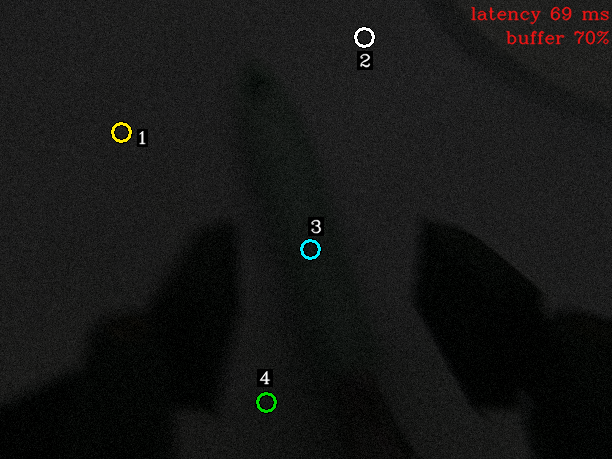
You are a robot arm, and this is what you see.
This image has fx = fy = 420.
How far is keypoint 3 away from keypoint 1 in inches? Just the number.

3.7

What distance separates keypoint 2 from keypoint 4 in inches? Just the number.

6.2

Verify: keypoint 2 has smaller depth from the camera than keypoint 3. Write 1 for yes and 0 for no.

0

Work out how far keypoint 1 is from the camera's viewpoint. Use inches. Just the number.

6.4

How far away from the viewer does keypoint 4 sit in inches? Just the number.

5.5

